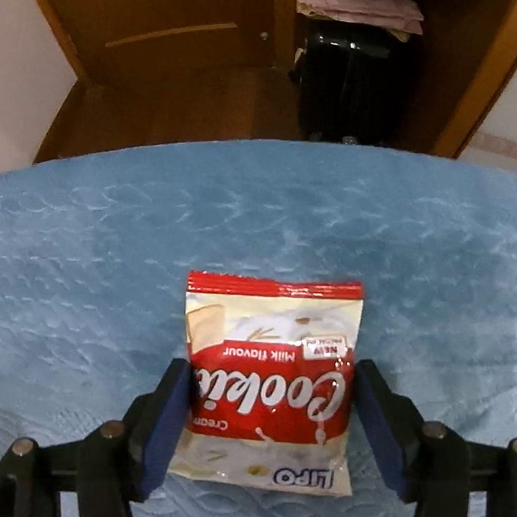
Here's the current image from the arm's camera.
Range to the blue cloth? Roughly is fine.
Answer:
129 mm
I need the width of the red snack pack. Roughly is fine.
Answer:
56 mm
